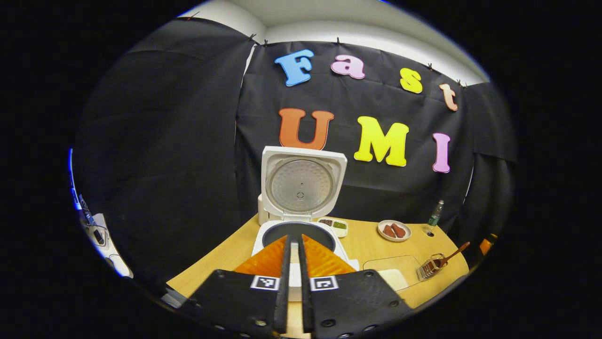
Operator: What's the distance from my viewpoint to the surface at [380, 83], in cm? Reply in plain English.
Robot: Along the camera's viewing axis, the surface at [380, 83] is 67 centimetres out.
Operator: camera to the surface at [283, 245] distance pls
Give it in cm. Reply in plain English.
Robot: The z-distance from the camera to the surface at [283, 245] is 12 centimetres.
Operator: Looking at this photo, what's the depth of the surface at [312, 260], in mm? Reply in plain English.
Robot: In camera coordinates, the surface at [312, 260] has a depth of 97 millimetres.
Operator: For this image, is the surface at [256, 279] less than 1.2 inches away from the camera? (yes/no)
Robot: No.
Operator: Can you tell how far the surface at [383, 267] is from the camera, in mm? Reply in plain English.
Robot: From the viewpoint of this photo, the surface at [383, 267] is 351 millimetres away.
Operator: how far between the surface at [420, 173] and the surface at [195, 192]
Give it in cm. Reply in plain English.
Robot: In the real scene, the surface at [420, 173] and the surface at [195, 192] are separated by 128 centimetres, point to point.
